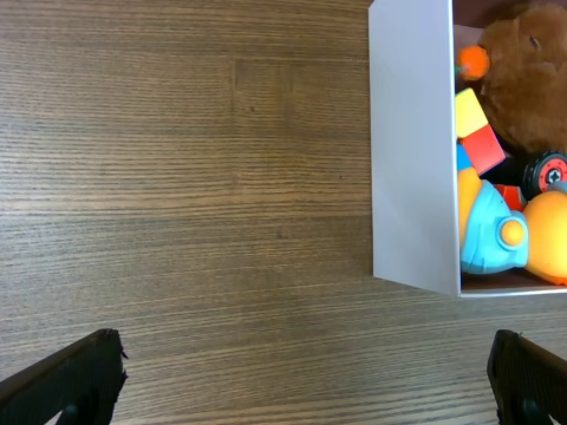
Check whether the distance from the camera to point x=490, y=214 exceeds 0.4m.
No.
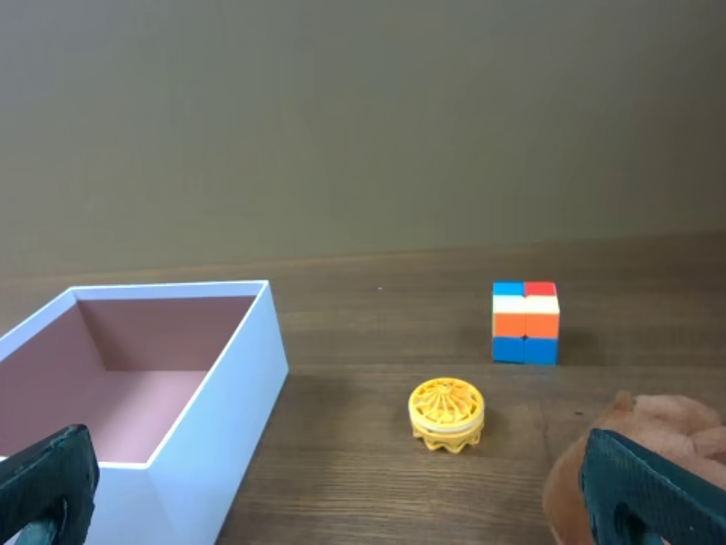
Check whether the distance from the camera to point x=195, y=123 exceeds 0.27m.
Yes.
